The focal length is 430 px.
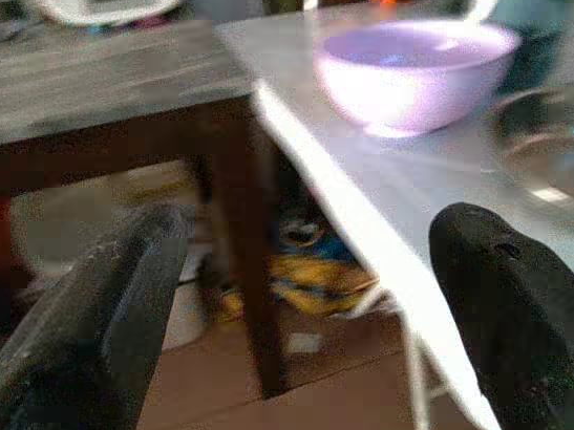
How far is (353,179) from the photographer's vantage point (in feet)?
0.94

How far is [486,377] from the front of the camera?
76 mm

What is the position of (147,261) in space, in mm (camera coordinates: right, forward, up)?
(-24, 73, -8)

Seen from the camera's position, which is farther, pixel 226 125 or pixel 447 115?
pixel 226 125

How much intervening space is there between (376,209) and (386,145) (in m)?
0.09

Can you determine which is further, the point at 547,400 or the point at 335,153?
the point at 335,153

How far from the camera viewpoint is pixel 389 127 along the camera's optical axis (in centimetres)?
31.4

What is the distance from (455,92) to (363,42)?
12.6 centimetres

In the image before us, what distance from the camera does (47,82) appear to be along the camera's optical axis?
53.9cm

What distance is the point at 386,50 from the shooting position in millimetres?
374

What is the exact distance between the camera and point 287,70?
0.50 metres

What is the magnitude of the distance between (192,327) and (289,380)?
0.26m

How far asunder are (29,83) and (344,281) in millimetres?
630

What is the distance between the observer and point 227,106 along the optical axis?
1.632 ft

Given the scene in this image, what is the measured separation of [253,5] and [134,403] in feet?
3.67

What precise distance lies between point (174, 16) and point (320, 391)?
817mm

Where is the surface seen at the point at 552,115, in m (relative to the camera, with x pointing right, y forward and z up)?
(0.182, 0.293, 0.068)

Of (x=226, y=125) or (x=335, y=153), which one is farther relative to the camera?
(x=226, y=125)

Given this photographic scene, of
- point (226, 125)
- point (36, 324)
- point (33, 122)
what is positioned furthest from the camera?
point (226, 125)

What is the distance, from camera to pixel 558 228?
0.23 m

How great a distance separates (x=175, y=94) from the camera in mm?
463

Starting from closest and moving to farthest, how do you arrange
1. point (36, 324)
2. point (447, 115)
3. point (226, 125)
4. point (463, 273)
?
point (36, 324)
point (463, 273)
point (447, 115)
point (226, 125)

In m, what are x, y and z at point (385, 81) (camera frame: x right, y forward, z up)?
(0.064, 0.275, 0.087)
